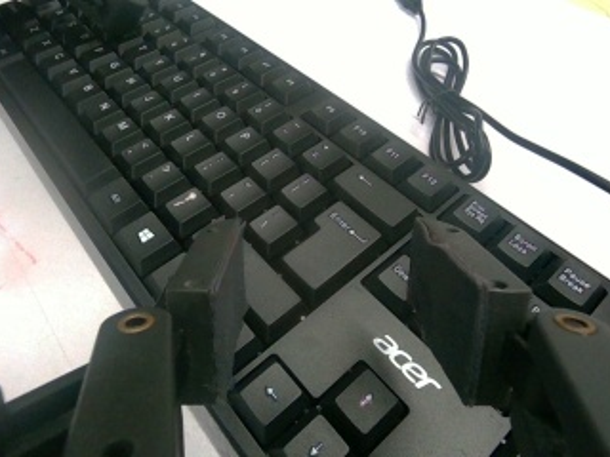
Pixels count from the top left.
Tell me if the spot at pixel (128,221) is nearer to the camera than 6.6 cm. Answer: No.
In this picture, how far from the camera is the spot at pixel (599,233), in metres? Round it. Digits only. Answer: 0.18
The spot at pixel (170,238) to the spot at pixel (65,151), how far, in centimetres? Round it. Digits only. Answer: 7
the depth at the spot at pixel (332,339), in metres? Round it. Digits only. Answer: 0.13
